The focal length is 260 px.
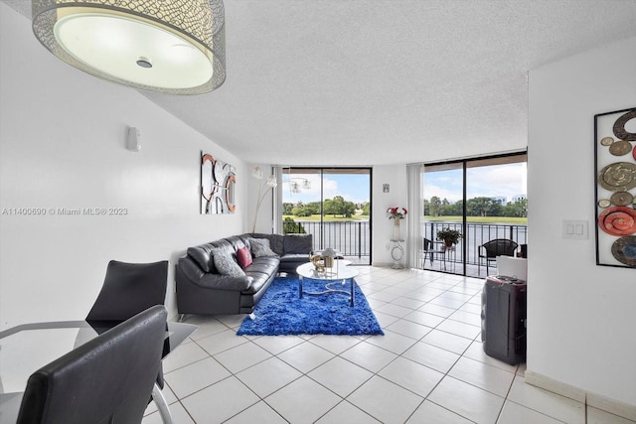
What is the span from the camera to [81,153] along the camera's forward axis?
188 cm

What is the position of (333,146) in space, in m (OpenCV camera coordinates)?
(0.26, -1.11, 4.40)

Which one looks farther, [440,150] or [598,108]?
[440,150]

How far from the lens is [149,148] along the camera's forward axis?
2688mm

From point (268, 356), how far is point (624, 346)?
2572 mm

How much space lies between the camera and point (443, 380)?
207 centimetres

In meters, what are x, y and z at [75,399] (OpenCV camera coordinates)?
(-0.48, 0.37, 0.51)

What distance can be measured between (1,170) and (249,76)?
164 cm

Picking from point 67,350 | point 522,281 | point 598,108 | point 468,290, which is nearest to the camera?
point 67,350

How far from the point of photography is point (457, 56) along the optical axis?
1877 mm

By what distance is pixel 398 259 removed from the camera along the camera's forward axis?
20.0 ft

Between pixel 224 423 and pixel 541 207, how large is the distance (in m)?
2.72

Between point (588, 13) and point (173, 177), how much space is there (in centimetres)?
372

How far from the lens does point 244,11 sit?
1.46 m

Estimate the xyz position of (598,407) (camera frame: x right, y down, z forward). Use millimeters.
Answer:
(1876, 1308, 1741)

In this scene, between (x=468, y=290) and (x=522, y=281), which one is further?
(x=468, y=290)

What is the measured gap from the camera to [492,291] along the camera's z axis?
95.1 inches

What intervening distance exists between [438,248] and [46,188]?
6.86 metres

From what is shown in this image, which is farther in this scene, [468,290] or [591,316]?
[468,290]

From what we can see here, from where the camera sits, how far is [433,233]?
6.64 metres

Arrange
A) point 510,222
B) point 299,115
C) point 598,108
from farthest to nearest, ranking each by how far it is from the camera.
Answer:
point 510,222 → point 299,115 → point 598,108

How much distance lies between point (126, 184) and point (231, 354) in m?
1.82

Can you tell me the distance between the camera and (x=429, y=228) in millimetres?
6699
